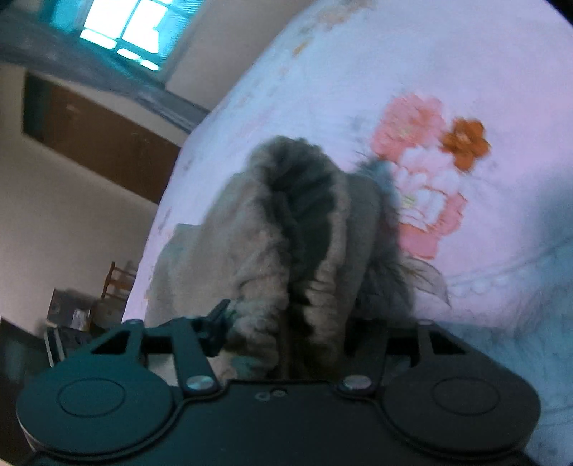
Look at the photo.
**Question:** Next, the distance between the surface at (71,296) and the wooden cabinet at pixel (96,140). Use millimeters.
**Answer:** 1340 millimeters

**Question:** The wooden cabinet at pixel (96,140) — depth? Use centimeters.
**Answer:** 177.7 centimeters

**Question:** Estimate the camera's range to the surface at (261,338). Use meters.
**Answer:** 0.097 meters

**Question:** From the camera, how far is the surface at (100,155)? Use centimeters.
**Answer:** 192.6 centimeters

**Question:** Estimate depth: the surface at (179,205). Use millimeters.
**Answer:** 738 millimeters

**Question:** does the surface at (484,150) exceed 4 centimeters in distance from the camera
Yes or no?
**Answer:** Yes

